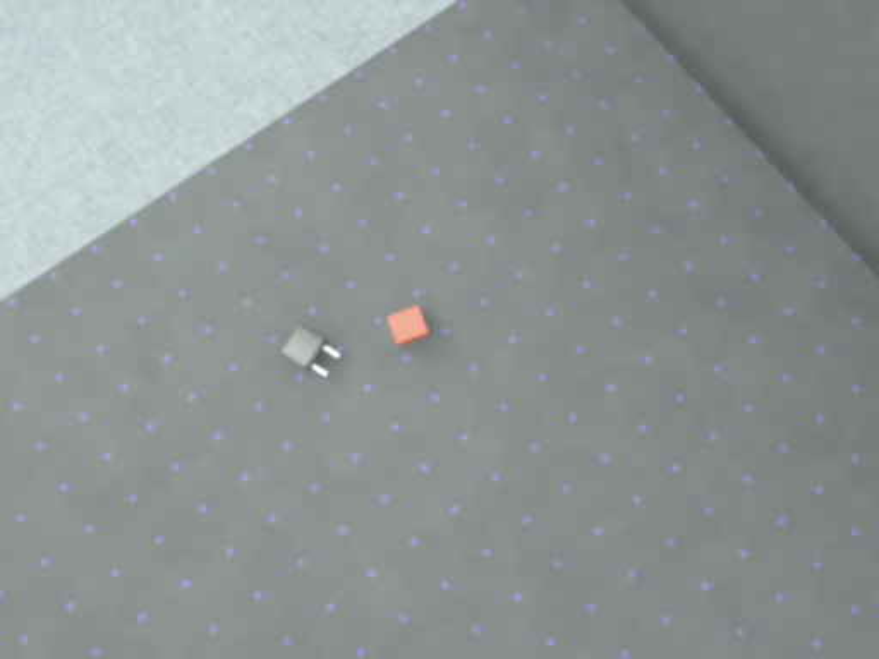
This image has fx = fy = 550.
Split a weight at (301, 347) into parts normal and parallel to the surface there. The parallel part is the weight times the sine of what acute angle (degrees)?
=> 0
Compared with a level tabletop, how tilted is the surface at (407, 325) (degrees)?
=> 0
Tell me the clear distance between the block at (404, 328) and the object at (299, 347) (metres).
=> 0.050
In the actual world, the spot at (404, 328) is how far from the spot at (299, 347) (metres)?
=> 0.092
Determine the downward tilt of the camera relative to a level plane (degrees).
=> 79
